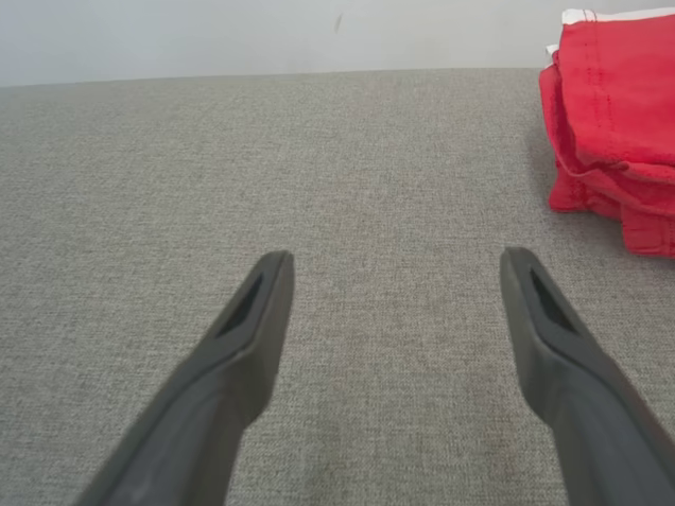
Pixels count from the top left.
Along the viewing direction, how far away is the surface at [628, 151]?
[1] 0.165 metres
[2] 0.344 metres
1
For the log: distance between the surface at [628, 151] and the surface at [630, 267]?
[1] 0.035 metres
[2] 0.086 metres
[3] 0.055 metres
3
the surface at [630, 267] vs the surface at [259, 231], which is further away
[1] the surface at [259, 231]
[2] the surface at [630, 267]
1
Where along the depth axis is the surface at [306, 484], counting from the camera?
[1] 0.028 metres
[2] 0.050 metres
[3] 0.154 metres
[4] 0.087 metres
3
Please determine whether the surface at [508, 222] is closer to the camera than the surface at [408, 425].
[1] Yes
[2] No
2
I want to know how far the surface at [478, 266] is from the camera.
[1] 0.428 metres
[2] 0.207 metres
2
